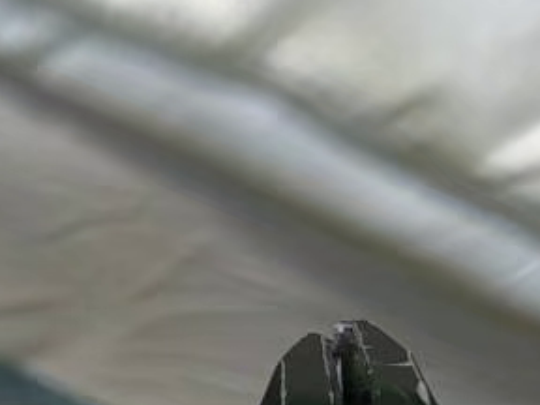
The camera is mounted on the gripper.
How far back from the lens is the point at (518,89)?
about 0.153 metres
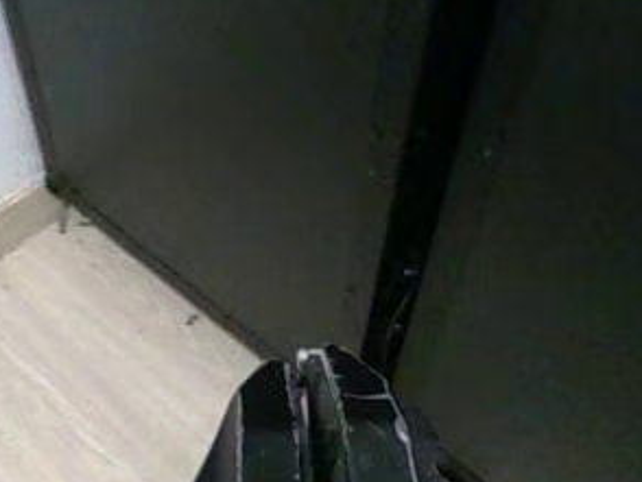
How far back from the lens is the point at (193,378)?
about 0.990 metres
